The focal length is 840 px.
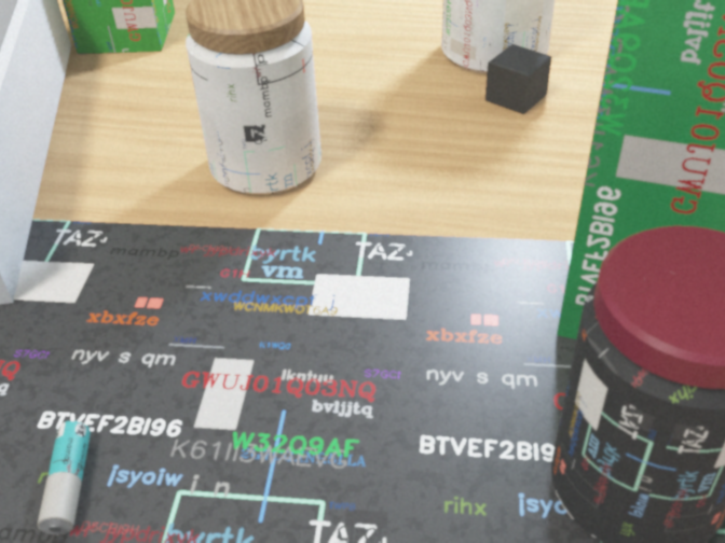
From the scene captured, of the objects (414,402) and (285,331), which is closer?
(414,402)

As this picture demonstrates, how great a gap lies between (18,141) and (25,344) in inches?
5.52

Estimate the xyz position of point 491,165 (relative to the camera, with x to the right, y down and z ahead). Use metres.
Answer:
(0.084, -0.069, 0.547)

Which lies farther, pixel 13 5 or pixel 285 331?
pixel 13 5

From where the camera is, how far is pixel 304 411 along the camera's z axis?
0.40m

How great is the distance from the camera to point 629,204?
0.36m

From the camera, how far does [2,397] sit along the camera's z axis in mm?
415

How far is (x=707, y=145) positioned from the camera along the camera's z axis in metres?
0.34

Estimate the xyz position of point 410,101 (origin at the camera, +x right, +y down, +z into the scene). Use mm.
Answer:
(35, -123, 607)

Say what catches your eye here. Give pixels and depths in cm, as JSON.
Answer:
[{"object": "battery", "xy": [64, 478], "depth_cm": 36.2}, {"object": "jar", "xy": [255, 92], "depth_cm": 47.5}, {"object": "block", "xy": [518, 79], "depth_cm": 57.4}]

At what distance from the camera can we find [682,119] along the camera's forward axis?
33.1 centimetres

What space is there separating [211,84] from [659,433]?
0.31 metres

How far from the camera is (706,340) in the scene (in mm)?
266

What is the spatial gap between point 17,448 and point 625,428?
0.27 metres

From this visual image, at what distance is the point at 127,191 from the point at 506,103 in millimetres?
266

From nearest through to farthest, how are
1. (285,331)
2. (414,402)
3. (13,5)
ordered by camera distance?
(414,402)
(285,331)
(13,5)

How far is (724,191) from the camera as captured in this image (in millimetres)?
346

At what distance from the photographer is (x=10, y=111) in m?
0.50
